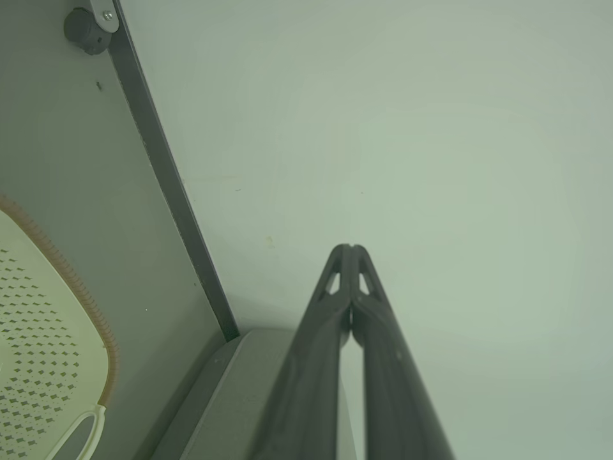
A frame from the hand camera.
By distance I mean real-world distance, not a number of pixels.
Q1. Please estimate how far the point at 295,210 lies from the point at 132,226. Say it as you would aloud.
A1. thirty-two centimetres

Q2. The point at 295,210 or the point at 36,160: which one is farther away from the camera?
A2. the point at 295,210

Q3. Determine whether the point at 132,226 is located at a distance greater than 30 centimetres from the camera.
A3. yep

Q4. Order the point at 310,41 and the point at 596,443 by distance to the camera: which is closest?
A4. the point at 310,41

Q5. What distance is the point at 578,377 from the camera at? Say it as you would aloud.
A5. sixty-seven centimetres

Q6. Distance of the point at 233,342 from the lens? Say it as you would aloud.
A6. seventy-nine centimetres

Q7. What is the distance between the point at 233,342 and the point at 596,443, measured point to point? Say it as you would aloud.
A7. one hundred ten centimetres

